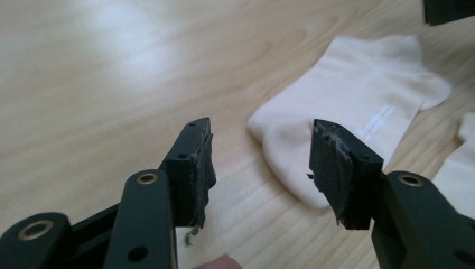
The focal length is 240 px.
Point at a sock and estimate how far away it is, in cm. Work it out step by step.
Position in the image: (369, 86)
Endpoints: (311, 68), (391, 156)
Size in pixels = √((391 − 311)² + (156 − 68)²) = 119 px
True size ≈ 9.1 cm
Depth = focal length × true size / size in pixels = 240 × 9.1 / 119 = 18.4 cm
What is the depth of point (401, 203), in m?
0.06
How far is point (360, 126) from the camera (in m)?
0.17
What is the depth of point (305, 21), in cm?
24.6
